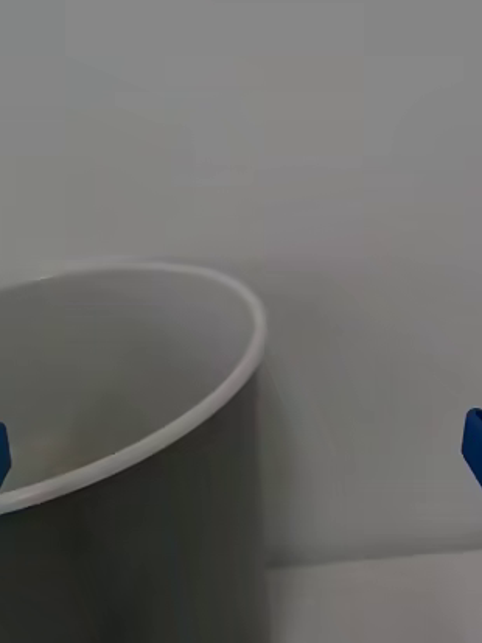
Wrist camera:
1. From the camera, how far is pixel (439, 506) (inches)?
The depth is 16.6 inches.
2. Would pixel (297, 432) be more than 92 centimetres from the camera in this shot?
No.
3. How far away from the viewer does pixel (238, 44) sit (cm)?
Its depth is about 30.1 centimetres.
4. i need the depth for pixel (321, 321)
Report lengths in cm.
The depth is 36.1 centimetres.
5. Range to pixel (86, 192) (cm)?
The depth is 32.8 centimetres.
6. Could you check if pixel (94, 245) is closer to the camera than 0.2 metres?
No.
